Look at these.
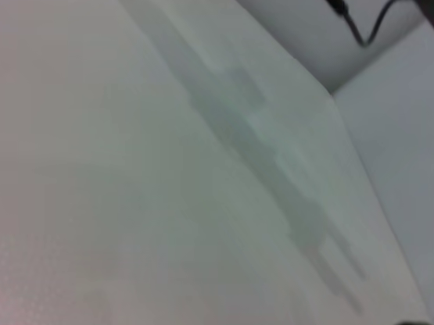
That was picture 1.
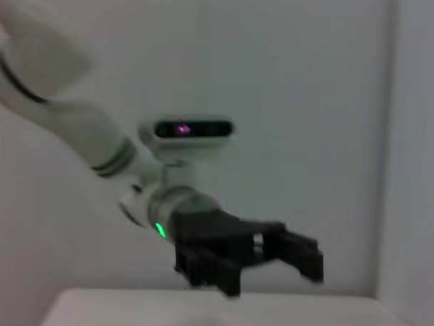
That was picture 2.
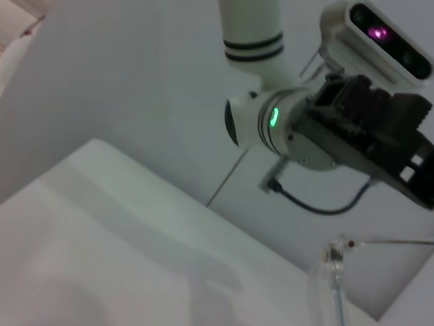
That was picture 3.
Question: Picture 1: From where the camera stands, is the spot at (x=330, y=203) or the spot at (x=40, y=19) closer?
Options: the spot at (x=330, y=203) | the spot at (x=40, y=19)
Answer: the spot at (x=40, y=19)

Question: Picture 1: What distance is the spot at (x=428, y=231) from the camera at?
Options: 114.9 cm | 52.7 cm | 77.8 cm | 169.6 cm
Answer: 52.7 cm

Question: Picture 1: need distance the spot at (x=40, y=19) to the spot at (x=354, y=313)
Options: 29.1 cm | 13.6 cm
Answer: 29.1 cm

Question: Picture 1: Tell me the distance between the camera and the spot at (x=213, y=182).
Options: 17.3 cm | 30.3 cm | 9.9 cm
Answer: 30.3 cm

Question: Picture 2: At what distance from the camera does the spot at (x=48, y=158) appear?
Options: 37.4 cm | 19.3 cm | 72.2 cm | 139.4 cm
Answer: 72.2 cm

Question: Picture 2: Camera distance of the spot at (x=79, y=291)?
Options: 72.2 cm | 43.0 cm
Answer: 72.2 cm

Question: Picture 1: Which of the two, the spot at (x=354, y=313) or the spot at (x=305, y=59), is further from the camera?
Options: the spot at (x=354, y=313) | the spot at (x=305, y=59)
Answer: the spot at (x=305, y=59)

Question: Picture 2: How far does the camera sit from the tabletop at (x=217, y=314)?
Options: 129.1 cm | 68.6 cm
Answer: 68.6 cm

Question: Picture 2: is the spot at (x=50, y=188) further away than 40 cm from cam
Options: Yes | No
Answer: Yes

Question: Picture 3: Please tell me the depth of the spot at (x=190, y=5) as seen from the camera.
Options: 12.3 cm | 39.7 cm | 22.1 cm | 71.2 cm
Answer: 71.2 cm

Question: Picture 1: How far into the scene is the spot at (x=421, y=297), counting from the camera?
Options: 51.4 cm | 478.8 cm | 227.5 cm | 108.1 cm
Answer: 51.4 cm

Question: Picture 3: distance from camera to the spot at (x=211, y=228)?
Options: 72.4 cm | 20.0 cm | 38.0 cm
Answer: 72.4 cm

